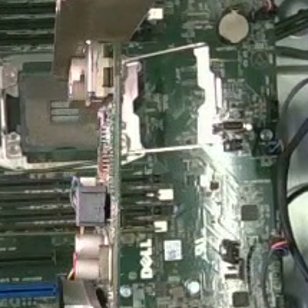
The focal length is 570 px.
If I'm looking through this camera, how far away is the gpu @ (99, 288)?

144mm.

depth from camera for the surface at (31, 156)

363mm.

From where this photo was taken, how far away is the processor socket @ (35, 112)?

365mm.

